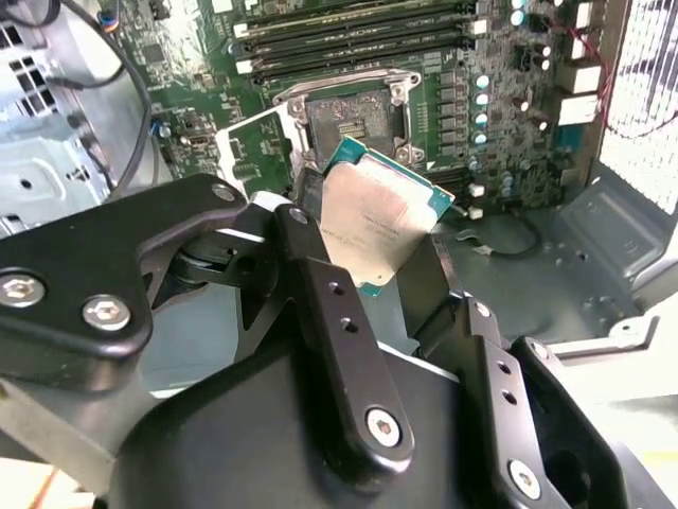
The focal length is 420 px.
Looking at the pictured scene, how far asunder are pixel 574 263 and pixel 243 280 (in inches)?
9.72

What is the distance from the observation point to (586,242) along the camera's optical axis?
265mm

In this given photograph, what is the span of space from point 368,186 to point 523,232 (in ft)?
0.744

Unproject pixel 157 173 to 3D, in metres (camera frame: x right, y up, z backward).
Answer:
(-0.146, 0.064, -0.339)

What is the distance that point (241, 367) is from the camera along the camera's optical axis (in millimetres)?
69

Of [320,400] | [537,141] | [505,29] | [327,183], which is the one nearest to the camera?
[320,400]

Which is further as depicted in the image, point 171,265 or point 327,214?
point 327,214

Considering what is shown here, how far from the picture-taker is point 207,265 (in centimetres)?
10.1

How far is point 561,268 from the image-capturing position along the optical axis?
11.19 inches

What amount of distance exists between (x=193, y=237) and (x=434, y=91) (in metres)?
0.247

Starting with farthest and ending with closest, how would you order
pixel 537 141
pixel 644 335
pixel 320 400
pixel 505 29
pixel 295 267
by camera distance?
pixel 537 141 → pixel 505 29 → pixel 644 335 → pixel 295 267 → pixel 320 400

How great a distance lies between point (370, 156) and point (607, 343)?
17.9 cm

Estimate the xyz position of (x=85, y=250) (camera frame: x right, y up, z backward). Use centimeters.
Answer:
(-4.2, 0.0, -6.9)

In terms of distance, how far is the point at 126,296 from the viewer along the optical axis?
66 millimetres

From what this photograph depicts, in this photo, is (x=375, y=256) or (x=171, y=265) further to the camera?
(x=375, y=256)

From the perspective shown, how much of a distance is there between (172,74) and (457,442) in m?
0.291

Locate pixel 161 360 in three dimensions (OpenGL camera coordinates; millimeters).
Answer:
(-117, -72, -278)

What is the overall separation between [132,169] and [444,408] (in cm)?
25.3

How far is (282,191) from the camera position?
0.336 meters

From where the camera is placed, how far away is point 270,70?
27.8cm

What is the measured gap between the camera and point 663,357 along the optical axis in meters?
0.228

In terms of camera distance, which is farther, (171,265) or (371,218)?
(371,218)

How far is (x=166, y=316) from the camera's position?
315 mm
